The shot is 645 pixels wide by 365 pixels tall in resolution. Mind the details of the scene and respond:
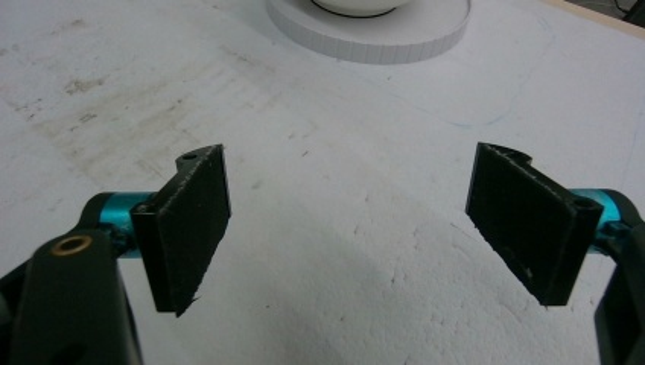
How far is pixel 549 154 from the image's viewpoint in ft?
0.635

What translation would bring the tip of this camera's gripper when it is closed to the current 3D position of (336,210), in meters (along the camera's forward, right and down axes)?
(0.049, -0.001, 0.005)

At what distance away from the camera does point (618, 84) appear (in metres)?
0.238

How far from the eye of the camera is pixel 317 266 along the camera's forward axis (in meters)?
0.144

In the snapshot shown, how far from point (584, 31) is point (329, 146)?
0.865ft

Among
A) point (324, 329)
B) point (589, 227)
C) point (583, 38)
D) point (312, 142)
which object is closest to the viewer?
point (589, 227)

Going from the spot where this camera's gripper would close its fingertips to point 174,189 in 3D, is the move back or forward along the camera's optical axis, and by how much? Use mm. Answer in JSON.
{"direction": "back", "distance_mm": 32}

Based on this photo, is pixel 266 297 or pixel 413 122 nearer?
pixel 266 297

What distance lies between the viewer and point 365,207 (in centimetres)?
16.4

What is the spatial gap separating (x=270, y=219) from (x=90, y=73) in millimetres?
155

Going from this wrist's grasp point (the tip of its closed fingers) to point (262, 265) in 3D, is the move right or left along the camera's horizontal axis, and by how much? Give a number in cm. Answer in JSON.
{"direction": "left", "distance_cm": 3.4}

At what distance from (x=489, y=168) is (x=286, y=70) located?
6.23 inches

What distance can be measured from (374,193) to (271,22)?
0.544ft

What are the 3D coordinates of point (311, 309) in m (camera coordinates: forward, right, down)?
(0.134, -0.004, 0.051)

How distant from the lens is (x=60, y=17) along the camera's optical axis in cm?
24.1

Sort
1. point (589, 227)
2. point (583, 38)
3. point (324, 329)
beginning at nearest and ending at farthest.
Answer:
point (589, 227) → point (324, 329) → point (583, 38)

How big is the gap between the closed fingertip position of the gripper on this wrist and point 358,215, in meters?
0.050

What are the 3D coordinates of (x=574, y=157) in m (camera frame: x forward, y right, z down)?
(0.193, 0.149, -0.015)

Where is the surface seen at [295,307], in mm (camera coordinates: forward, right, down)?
(134, -10, 51)

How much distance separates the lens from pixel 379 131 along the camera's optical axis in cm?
19.4

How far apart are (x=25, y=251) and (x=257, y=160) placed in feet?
0.347

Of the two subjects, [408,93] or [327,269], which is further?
[408,93]

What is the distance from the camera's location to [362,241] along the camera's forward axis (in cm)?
15.3

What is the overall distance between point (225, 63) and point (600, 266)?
238 mm

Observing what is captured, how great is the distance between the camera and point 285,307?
0.437 ft

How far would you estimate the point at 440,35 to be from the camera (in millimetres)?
235

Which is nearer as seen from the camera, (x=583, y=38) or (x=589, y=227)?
(x=589, y=227)
